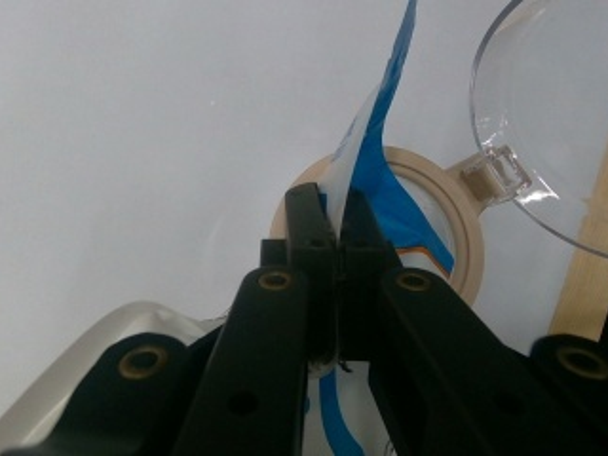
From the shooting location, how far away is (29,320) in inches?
9.02

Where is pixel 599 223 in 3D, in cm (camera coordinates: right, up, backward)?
(8.9, 0.1, -12.5)

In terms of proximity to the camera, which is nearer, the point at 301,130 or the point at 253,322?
the point at 253,322

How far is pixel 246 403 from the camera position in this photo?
5.4 centimetres

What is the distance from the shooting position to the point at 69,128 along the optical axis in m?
0.239

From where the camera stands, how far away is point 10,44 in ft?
0.788

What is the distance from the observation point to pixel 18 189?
0.769 feet

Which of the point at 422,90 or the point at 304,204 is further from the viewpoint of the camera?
the point at 422,90

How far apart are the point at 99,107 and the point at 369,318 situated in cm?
22.3

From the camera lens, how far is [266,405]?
0.170ft

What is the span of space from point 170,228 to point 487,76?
0.181 meters

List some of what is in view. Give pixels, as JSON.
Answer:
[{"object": "clear jar", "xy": [466, 249]}]

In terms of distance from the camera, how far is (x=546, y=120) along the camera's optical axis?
0.259m

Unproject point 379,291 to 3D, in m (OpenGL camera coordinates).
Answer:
(0.014, -0.012, -0.080)

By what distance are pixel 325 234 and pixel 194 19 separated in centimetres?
21.2

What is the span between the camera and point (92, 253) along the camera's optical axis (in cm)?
23.4

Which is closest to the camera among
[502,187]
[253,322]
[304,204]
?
[253,322]

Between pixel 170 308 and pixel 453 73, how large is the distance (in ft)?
0.730
